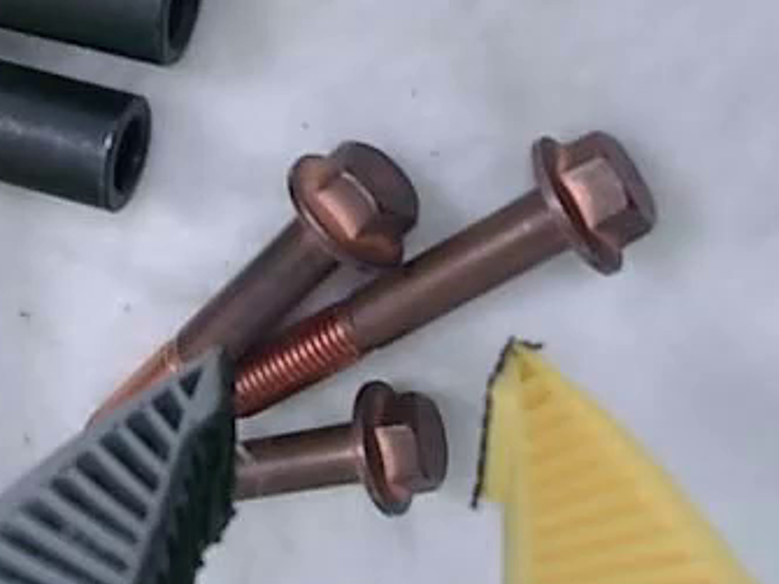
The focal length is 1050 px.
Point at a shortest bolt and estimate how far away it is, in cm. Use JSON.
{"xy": [389, 450], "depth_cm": 17.3}
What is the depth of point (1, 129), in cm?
16.4
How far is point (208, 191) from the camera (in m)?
0.181
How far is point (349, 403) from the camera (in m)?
0.192
